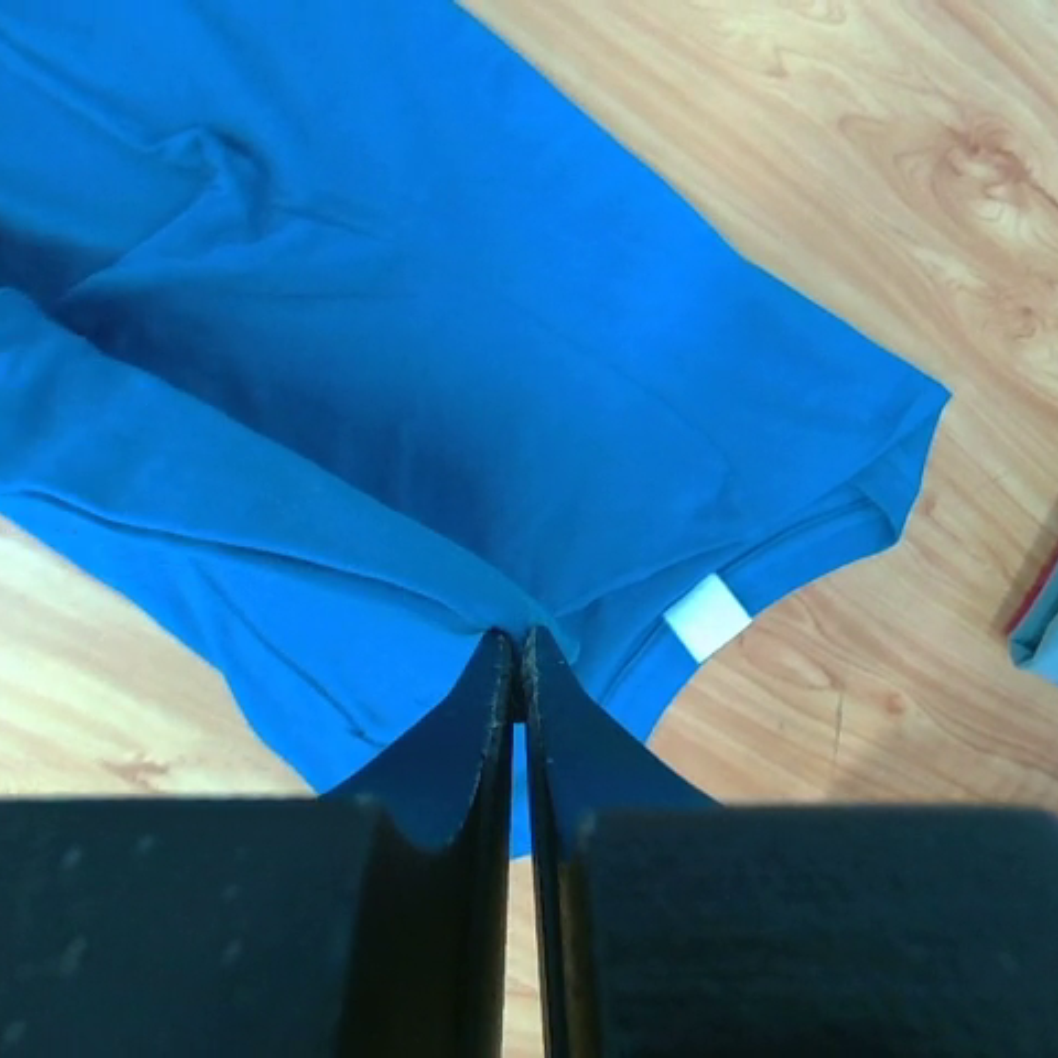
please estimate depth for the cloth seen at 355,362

roughly 28.4 cm

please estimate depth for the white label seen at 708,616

roughly 31.6 cm

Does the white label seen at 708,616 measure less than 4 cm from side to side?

yes

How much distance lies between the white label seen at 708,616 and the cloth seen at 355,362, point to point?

roughly 15.5 cm

